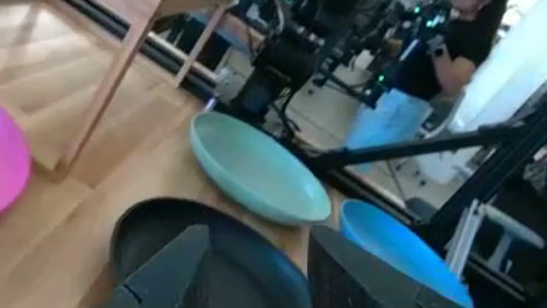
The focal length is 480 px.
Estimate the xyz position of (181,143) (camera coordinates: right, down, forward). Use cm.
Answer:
(-11.2, -1.2, 56.8)

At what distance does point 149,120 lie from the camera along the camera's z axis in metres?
0.567

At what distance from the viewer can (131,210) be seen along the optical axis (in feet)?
1.124

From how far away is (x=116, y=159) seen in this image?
0.444 m

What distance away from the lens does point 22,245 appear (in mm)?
288

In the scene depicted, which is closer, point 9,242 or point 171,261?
point 171,261

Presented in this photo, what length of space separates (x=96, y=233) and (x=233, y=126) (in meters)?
0.328

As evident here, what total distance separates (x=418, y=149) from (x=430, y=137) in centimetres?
2.5

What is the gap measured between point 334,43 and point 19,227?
19.87 inches

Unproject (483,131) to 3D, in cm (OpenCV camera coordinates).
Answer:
(30.2, -3.2, 72.8)

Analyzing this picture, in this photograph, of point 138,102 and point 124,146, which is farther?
point 138,102

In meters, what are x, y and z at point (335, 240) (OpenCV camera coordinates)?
(0.012, 0.018, 0.098)

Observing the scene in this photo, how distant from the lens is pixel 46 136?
0.402 m

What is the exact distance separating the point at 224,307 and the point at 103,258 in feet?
0.317

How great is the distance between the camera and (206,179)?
528mm

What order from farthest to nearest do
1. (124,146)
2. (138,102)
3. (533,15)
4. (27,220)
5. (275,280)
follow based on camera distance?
(533,15) → (138,102) → (124,146) → (275,280) → (27,220)

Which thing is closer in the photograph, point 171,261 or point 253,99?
point 171,261

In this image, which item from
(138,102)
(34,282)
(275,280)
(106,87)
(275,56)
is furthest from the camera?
(275,56)

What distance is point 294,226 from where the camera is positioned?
0.562m

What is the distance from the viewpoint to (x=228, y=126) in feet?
2.095

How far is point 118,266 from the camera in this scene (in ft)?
0.980

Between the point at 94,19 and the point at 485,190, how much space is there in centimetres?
66.0

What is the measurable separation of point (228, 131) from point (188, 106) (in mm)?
89
